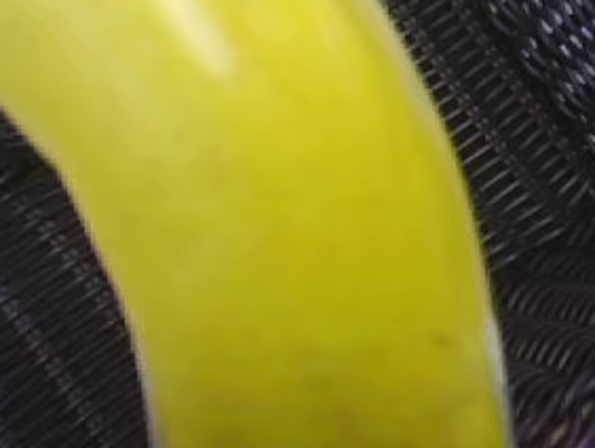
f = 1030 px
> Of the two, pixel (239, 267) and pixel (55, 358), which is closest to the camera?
Pixel (239, 267) is in front.
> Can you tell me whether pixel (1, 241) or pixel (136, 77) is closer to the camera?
It looks like pixel (136, 77) is nearer.
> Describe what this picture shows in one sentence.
A close-up, slightly blurry view of part of a yellow banana against a dark, woven-looking surface.
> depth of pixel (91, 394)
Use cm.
Estimated at 34.2 centimetres.
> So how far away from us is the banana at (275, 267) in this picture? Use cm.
That's 8.4 centimetres.
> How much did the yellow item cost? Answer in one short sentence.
The photo can't show what it cost.
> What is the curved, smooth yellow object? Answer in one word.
Banana
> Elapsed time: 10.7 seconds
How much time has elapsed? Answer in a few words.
10.7 seconds
